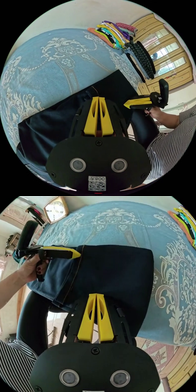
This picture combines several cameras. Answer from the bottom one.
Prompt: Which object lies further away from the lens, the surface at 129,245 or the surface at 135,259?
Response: The surface at 129,245.

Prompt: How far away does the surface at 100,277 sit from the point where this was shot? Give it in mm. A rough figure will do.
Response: 214 millimetres.

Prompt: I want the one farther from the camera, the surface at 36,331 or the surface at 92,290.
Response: The surface at 36,331.

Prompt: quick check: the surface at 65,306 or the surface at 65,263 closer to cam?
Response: The surface at 65,306.

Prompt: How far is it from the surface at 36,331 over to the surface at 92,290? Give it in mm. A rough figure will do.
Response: 426 millimetres.

